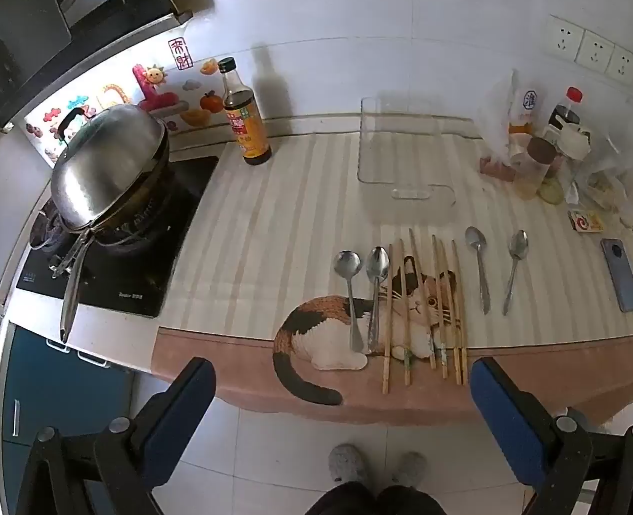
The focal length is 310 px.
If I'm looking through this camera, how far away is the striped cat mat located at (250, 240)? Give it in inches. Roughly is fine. 20 in.
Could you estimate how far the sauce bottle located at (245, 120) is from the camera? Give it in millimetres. I'd say 506 mm.
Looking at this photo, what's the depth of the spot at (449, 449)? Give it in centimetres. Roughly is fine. It's 85 cm away.
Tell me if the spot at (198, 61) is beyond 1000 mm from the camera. no
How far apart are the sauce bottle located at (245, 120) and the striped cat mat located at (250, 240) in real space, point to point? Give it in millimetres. 219 mm or so.
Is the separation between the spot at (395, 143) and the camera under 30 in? yes
